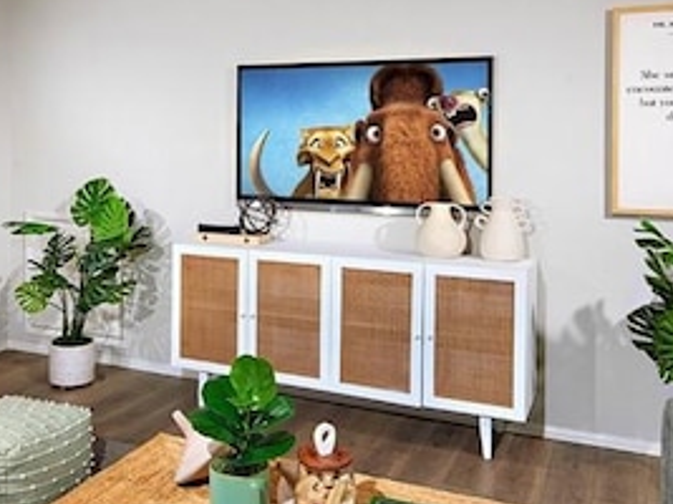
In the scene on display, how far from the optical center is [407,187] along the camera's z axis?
437 centimetres

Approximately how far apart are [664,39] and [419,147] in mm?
1156

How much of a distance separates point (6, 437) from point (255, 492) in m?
1.25

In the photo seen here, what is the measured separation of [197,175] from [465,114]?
5.12ft

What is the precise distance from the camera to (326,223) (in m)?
4.58

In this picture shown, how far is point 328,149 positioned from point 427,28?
30.0 inches

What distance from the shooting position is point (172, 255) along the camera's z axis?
4.77 metres

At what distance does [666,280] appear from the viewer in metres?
3.58

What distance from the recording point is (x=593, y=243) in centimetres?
409

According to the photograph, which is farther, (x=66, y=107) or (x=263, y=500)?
(x=66, y=107)

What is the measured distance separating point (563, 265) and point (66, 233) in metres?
2.94

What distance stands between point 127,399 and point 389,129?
1980mm

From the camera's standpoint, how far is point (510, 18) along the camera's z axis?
13.7 feet

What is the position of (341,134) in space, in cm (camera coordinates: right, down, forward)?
(1, -60, 450)

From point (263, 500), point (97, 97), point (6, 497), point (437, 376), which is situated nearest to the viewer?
point (263, 500)

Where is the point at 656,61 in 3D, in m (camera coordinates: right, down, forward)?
(1.37, -0.82, 3.93)

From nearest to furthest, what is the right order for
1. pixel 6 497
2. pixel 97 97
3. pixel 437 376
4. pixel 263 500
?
1. pixel 263 500
2. pixel 6 497
3. pixel 437 376
4. pixel 97 97

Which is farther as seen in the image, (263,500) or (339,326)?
(339,326)

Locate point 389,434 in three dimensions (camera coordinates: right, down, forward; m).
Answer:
(0.24, 0.87, 4.10)

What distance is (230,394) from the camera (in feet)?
6.59

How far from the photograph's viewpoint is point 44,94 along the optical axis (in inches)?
208

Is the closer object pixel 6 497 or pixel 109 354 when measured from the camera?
pixel 6 497

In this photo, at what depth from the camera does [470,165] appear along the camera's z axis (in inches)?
168
